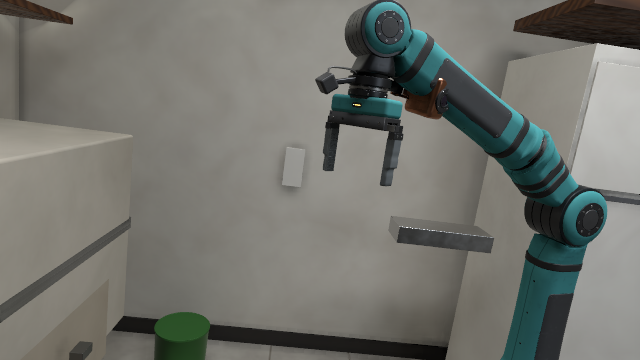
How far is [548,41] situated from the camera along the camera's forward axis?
6.848 ft

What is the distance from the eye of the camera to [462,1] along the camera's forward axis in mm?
2029

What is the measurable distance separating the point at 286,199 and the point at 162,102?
2.645 ft

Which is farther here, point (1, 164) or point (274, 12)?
point (274, 12)

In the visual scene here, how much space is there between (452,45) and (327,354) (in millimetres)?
1822

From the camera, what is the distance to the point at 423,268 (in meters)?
2.29

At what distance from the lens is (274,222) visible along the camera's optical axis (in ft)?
7.20

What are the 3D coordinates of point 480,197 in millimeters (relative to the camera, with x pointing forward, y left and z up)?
(2091, -834, -91)

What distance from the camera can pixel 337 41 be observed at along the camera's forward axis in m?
2.04

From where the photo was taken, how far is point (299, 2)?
1.99 metres

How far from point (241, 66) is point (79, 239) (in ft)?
3.74

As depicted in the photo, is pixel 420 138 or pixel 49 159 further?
pixel 420 138

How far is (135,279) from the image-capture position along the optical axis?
221.5cm

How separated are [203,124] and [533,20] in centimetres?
161.5

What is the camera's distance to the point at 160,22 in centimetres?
197.7

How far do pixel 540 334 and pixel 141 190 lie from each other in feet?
6.31

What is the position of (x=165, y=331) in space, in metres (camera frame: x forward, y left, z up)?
(1.945, 0.746, -0.732)

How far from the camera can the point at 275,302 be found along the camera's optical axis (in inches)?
89.81

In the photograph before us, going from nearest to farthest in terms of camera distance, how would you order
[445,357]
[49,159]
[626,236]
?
[49,159] → [626,236] → [445,357]

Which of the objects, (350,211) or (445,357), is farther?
(445,357)

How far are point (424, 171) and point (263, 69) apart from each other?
100.6 centimetres

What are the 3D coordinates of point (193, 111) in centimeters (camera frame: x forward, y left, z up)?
(206.4, 64.9, 35.1)

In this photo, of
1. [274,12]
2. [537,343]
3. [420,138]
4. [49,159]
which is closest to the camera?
[537,343]
